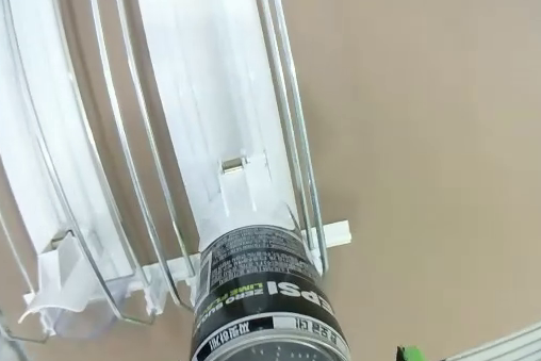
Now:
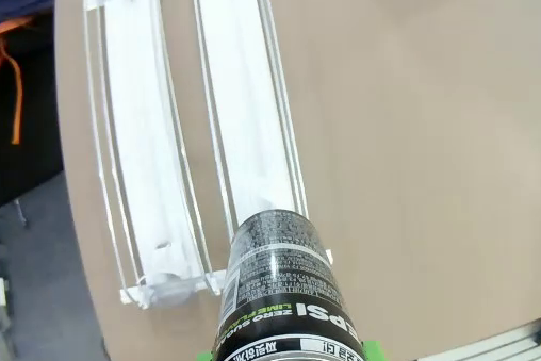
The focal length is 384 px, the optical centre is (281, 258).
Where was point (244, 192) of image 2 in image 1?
[190, 127]
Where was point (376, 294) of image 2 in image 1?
[414, 278]
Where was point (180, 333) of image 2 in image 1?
[121, 349]
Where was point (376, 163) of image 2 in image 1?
[429, 69]
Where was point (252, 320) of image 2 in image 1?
moved
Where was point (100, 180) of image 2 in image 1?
out of view
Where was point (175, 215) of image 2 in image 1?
[76, 181]
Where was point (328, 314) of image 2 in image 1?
moved
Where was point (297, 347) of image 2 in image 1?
moved
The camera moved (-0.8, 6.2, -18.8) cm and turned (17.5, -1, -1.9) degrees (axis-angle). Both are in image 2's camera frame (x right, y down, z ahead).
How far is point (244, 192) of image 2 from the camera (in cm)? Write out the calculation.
In image 1: (190, 127)
Lens distortion: too large to triangulate
Depth ≈ 41.7 cm
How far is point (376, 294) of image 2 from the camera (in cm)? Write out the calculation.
In image 1: (414, 278)
Lens distortion: too large to triangulate
Depth ≈ 46.0 cm
